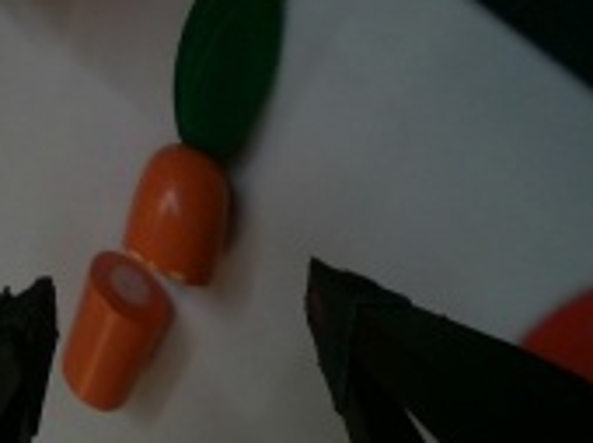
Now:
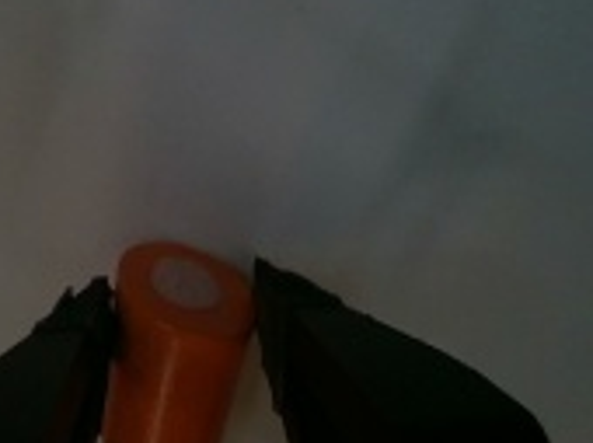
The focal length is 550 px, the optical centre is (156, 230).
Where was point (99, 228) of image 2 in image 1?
[88, 244]
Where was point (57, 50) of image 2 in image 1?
[79, 132]
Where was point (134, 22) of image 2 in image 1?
[119, 124]
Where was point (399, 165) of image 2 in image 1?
[259, 247]
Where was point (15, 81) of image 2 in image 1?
[56, 145]
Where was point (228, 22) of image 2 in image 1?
[168, 135]
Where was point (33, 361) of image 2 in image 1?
on the gripper
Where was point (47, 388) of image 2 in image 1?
on the gripper
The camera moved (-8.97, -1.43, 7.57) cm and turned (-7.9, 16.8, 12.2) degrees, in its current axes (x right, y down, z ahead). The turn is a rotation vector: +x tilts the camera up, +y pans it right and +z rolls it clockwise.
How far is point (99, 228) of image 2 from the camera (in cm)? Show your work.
Same point in image 1: (88, 244)
Lens distortion: small
Corrected for the turn = (88, 244) rotated by (7.9, -16.8, -12.2) degrees = (-90, 200)
Parallax in x = -90 - 99 = -189 px
Pixels from centre = -90 - 156 = -246 px
Depth = (focal length * move right - pixels from centre * move ahead) / parallax = (550 * (-8.97) - (-246) * 7.57) / (-189) = (-4933.5 - (-1862.22)) / (-189) = -3071.28 / (-189) = 16.3 cm
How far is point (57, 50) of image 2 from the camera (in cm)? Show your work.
Same point in image 1: (79, 132)
Lens distortion: small, but non-square pixels can throw off triangulation
Depth by eye ≈ 15.3 cm
